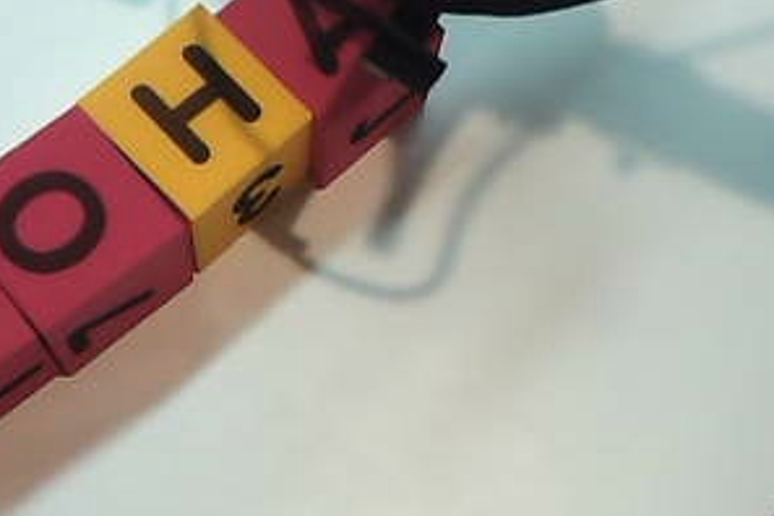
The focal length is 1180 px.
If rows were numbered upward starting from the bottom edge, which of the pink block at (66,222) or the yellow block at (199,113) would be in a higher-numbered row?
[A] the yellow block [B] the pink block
A
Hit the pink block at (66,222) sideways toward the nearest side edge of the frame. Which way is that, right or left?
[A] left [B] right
A
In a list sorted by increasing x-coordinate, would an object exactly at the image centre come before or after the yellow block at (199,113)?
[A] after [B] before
A
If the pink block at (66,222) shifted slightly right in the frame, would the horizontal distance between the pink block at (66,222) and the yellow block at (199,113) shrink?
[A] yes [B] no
A
